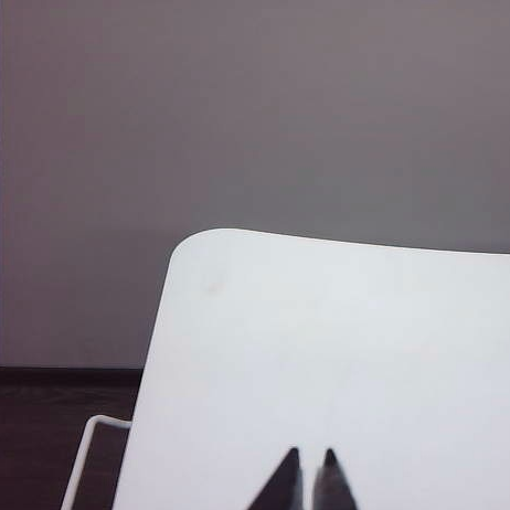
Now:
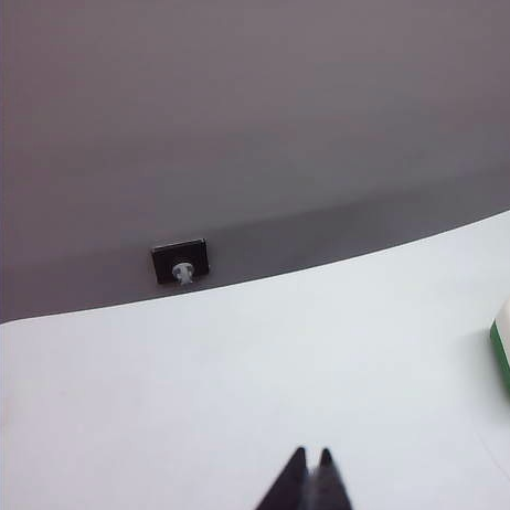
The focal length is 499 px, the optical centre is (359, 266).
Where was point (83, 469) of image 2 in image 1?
[268, 335]
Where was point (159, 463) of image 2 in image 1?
[326, 349]
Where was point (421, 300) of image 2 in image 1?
out of view
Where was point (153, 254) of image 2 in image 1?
hidden
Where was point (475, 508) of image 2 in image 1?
out of view
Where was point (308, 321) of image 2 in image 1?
[465, 290]
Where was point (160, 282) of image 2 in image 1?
hidden
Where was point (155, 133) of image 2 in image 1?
[350, 148]
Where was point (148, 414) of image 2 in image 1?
[323, 315]
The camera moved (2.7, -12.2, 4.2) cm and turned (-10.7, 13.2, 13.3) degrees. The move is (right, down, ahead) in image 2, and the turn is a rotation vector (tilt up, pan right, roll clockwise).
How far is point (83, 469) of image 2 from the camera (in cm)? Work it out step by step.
Same point in image 1: (268, 335)
Lens distortion: small
With the camera's turn undone = (268, 335) rotated by (10.7, -13.2, -13.3) degrees = (153, 277)
Shift in y = 277 − 469 = -192 px
Pixels from centre = 277 − 266 = 11 px
Depth = (focal length × move down − pixels from centre × move ahead) / shift = (499 × (-12.2) − 11 × 4.2) / (-192) = (-6087.8 − 46.2) / (-192) = -6134 / (-192) = 31.9 cm
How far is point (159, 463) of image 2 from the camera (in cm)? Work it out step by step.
Same point in image 1: (326, 349)
Lens distortion: small
With the camera's turn undone = (326, 349) rotated by (10.7, -13.2, -13.3) degrees = (219, 276)
Shift in y = 276 − 463 = -187 px
Pixels from centre = 276 − 266 = 10 px
Depth = (focal length × move down − pixels from centre × move ahead) / shift = (499 × (-12.2) − 10 × 4.2) / (-187) = (-6087.8 − 42) / (-187) = -6129.8 / (-187) = 32.8 cm
